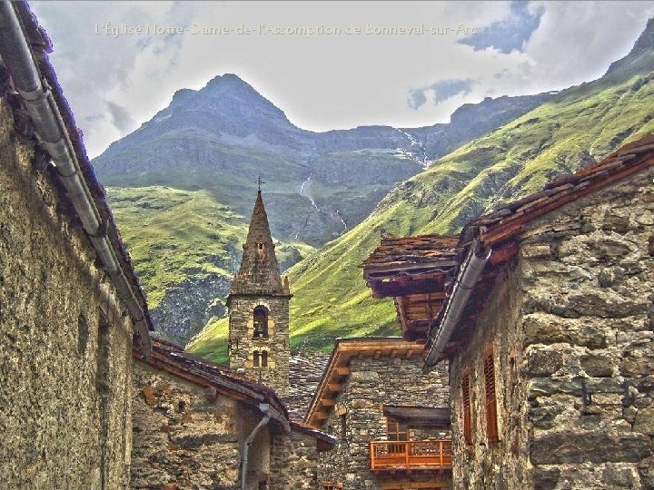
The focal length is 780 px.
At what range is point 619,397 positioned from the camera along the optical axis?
23.7 feet

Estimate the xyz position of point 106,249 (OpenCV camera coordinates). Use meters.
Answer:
(-2.32, 0.05, 8.17)

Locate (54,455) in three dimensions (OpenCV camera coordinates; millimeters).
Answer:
(-2545, 1969, 7242)

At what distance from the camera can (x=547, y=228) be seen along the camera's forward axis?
302 inches

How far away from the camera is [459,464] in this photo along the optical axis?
12.9 meters

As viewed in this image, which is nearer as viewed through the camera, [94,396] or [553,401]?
[553,401]

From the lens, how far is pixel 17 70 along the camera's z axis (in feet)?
16.2

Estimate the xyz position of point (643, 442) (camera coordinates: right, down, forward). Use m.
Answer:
(2.91, 1.81, 7.13)

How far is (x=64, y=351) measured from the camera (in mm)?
7543

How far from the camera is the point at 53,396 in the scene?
23.4ft

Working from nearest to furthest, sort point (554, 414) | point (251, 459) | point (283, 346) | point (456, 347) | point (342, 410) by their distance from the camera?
point (554, 414)
point (456, 347)
point (251, 459)
point (342, 410)
point (283, 346)

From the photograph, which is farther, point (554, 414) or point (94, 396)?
point (94, 396)

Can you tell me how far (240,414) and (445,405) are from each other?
33.3ft

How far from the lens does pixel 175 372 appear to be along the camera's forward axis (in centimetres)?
1337

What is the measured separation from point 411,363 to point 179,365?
10.9m

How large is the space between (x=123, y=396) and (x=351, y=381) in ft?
38.6

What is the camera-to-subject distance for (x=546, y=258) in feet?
25.0

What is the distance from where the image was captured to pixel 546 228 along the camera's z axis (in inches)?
302

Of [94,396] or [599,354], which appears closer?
[599,354]

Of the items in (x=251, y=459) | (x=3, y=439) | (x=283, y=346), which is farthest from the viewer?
(x=283, y=346)

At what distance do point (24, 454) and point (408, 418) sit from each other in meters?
16.9

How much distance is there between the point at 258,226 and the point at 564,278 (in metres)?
38.7

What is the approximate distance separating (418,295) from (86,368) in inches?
217
